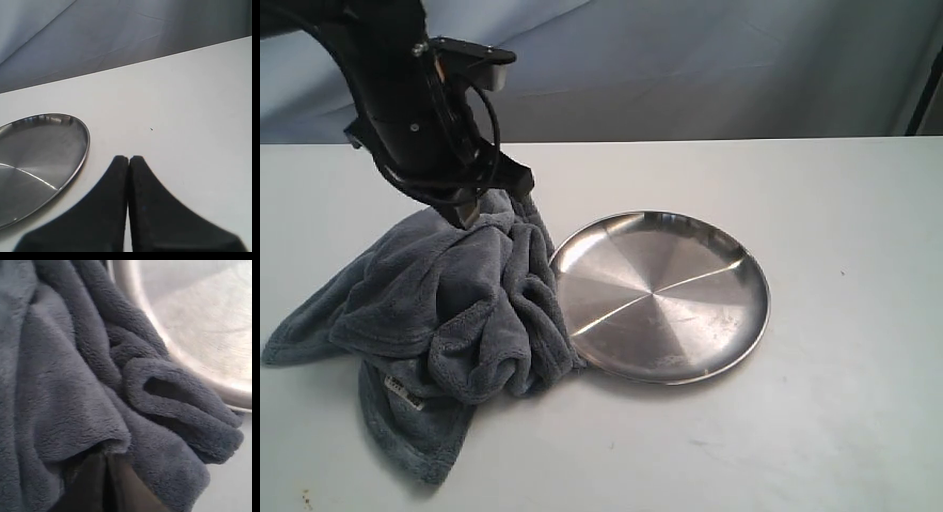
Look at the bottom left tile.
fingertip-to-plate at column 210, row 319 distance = 202 millimeters
